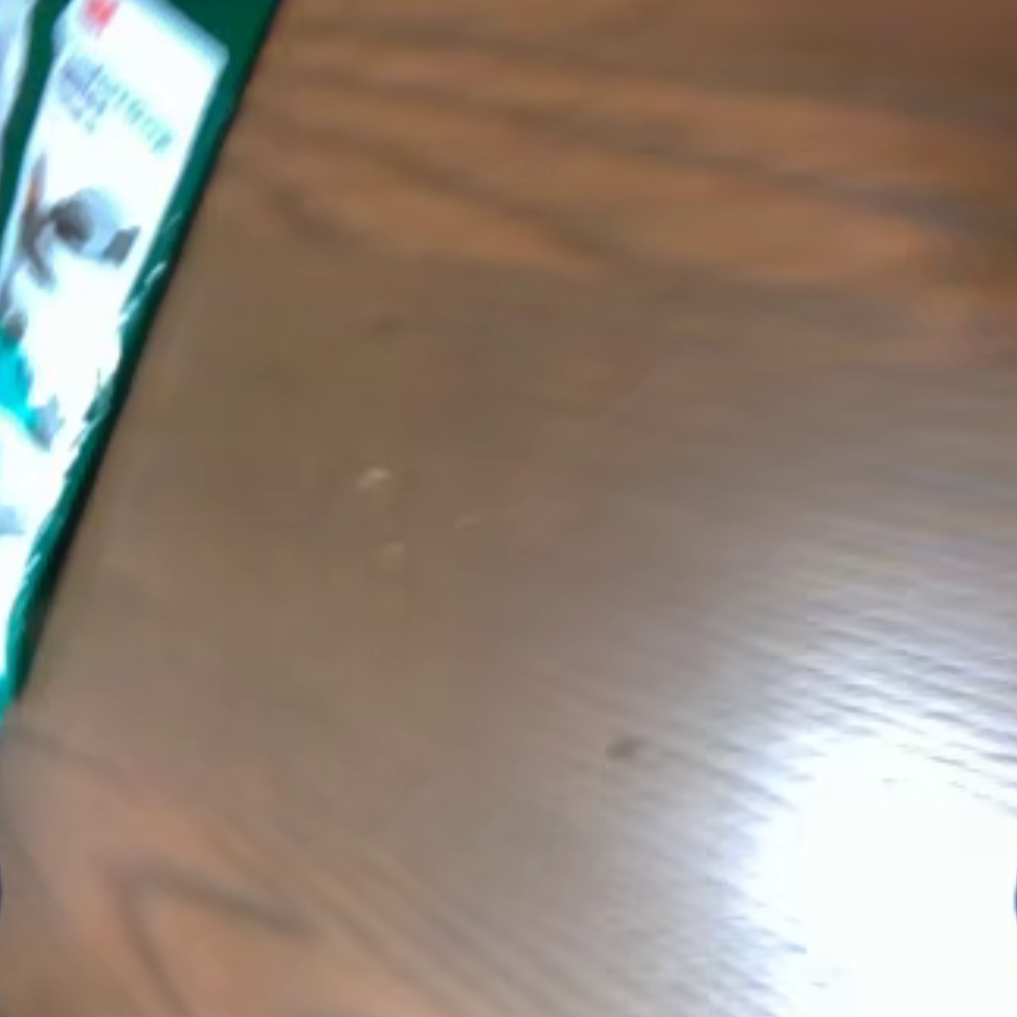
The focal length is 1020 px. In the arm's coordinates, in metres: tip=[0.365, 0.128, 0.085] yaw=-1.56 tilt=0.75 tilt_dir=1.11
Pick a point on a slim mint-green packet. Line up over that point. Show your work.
Slim mint-green packet: pixel (117, 32)
Going straight down, the gripper lands at: (869, 673)
Gap right in the image ≈ -0.196 m
Gap up in the image ≈ 0.138 m
Image right, in the arm's axes = (cos(yaw), sin(yaw)) = (cos(-1.56), sin(-1.56)) = (0.011, -1.000)
Image up, in the arm's axes = (-sin(yaw), cos(yaw)) = (1.000, 0.011)
Move = gap right × image right + gap up × image up = -0.196 × (0.011, -1.000) + 0.138 × (1.000, 0.011) = (0.136, 0.198) m
Target = tip + move = (0.365, 0.128) + (0.136, 0.198) = (0.501, 0.326) m
Distance to move = √(0.136² + 0.198²) = 0.240 m
Lined up to begin with (within 0.02 m)? 0.240 ≥ 0.02, so no
